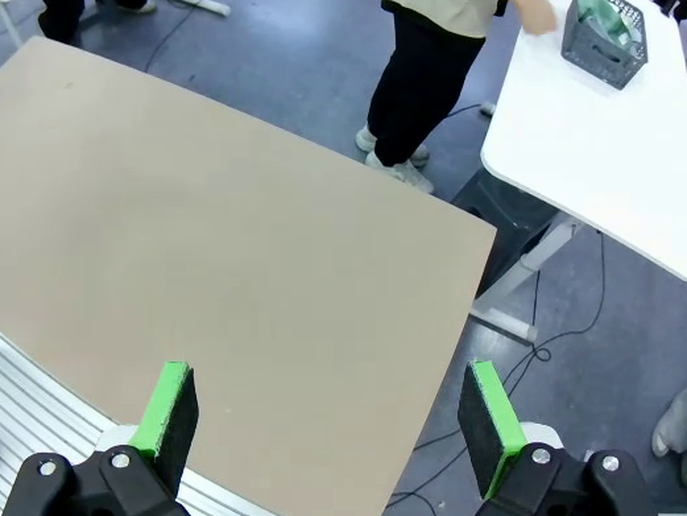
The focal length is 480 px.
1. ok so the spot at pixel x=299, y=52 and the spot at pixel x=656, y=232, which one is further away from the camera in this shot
The spot at pixel x=299, y=52
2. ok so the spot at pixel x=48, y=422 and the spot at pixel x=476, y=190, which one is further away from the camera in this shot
The spot at pixel x=476, y=190
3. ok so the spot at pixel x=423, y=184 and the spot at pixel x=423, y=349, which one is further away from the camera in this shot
The spot at pixel x=423, y=184
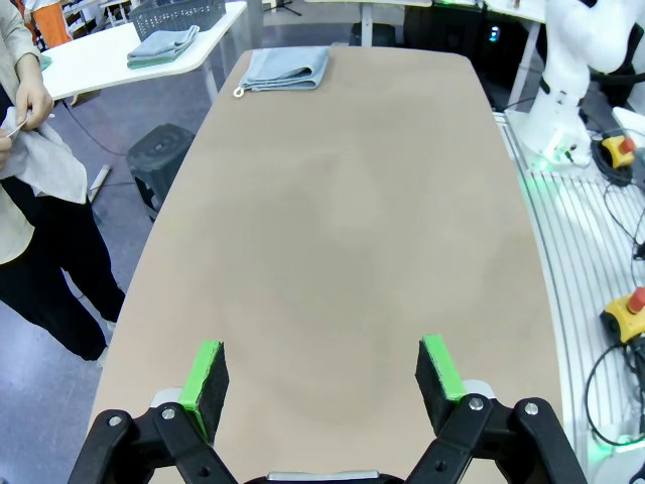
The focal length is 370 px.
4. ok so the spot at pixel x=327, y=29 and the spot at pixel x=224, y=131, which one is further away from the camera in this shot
The spot at pixel x=327, y=29
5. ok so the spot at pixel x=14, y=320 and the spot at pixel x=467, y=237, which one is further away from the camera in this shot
The spot at pixel x=14, y=320
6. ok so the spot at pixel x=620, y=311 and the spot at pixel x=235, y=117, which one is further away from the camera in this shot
The spot at pixel x=235, y=117
